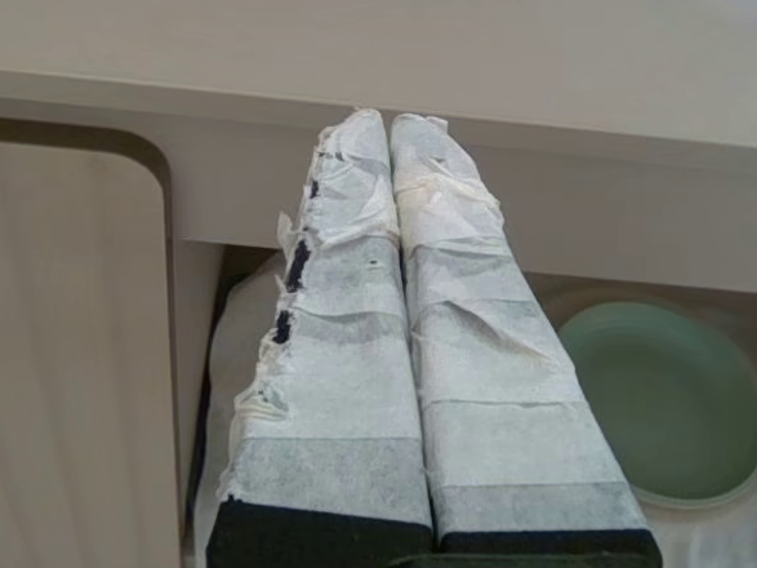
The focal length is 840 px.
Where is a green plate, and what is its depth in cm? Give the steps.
Pixel: (668, 381)
Endpoints: (628, 302), (727, 501)
Apparent size = √((727 − 628)² + (501 − 302)²) = 222 px
Real size ≈ 19.5 cm
Distance from the camera = focal length × real size ÷ apparent size = 840 × 19.5 ÷ 222 = 73.8 cm
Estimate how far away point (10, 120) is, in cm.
36.8
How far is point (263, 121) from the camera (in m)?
0.357
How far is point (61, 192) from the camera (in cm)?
38.6
